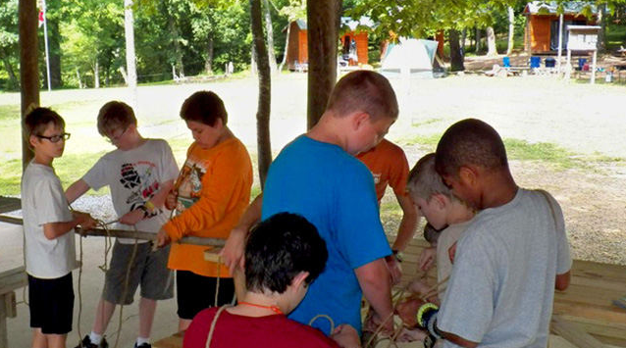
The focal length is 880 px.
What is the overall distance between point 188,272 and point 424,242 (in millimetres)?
1361

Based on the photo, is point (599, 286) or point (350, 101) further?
point (599, 286)

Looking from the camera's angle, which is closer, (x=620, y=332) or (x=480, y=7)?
(x=620, y=332)

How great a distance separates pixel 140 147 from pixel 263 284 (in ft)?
10.0

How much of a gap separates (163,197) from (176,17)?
1487 inches

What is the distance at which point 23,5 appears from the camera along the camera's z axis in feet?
27.8

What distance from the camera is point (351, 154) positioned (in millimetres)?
3059

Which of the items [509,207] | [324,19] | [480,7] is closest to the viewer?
[509,207]

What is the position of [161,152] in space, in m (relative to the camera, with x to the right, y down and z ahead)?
(-0.89, -0.13, 5.12)

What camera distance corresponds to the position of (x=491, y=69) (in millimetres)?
33609

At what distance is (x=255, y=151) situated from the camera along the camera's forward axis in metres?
17.6

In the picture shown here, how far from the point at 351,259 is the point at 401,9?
719cm

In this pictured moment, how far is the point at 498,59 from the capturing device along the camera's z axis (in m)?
36.9

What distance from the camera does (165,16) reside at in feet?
137

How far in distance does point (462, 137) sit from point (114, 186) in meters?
3.02

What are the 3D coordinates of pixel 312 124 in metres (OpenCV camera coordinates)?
(-0.01, -0.39, 6.89)

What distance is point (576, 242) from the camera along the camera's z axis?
10.2 meters

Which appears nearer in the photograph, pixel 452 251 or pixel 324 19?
pixel 452 251

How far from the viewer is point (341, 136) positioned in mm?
2887

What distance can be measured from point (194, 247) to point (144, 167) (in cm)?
71

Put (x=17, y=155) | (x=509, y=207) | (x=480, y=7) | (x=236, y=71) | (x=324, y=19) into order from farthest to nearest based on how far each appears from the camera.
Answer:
(x=236, y=71), (x=17, y=155), (x=480, y=7), (x=324, y=19), (x=509, y=207)

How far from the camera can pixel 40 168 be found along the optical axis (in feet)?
13.8

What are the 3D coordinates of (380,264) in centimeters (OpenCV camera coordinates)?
(21, 29, 283)
